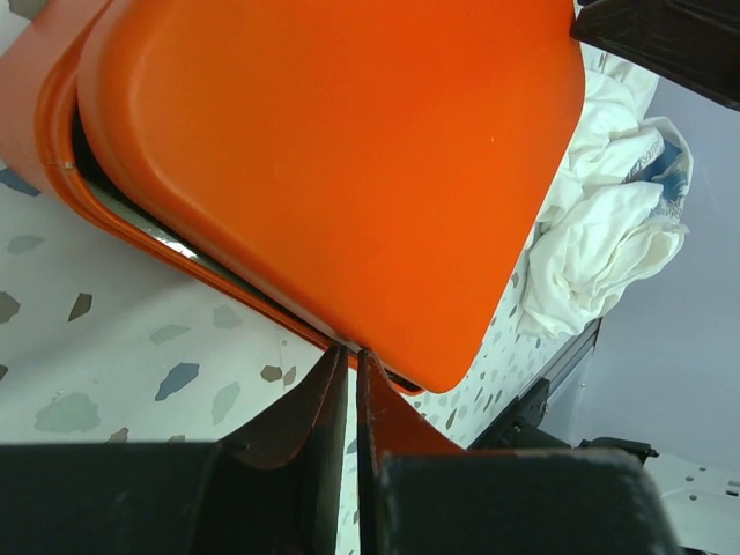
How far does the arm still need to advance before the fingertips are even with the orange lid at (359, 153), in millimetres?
31 millimetres.
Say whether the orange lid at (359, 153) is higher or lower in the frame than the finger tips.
Higher.
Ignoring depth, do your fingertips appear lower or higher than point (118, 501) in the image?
Higher.
